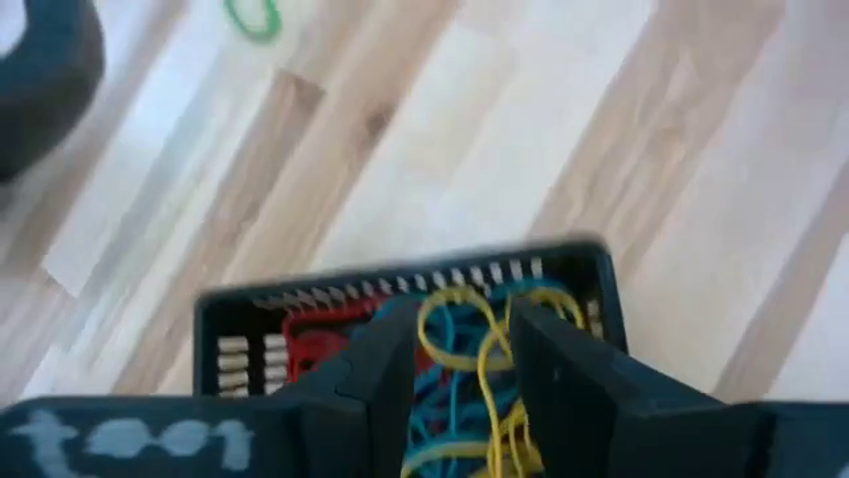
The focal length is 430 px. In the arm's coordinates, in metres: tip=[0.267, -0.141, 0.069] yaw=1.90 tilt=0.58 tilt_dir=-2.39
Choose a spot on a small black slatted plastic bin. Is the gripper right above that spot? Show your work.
Small black slatted plastic bin: pixel (240, 314)
Spot straight below the gripper: (492, 318)
Gap right in the image ≈ -0.100 m
Gap up in the image ≈ 0.001 m
Image right, in the arm's axes = (cos(yaw), sin(yaw)) = (cos(1.90), sin(1.90)) = (-0.323, 0.946)
Image up, in the arm's axes = (-sin(yaw), cos(yaw)) = (-0.946, -0.323)
Move = gap right * image right + gap up * image up = -0.100 * (-0.323, 0.946) + 0.001 * (-0.946, -0.323) = (0.031, -0.095) m
Goal = tip + move = (0.267, -0.141) + (0.031, -0.095) = (0.298, -0.236) m
Distance to move = sqrt(0.031^2 + (-0.095)^2) = 0.100 m
Lined up (within 0.02 m)? 0.100 >= 0.02, so no
